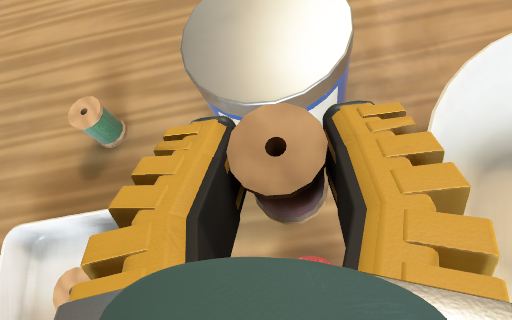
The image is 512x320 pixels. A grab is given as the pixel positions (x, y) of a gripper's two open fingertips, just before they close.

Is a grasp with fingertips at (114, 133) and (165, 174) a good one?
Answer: No

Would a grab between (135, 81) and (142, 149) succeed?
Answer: No

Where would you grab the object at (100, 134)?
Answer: [[86, 148], [123, 106]]

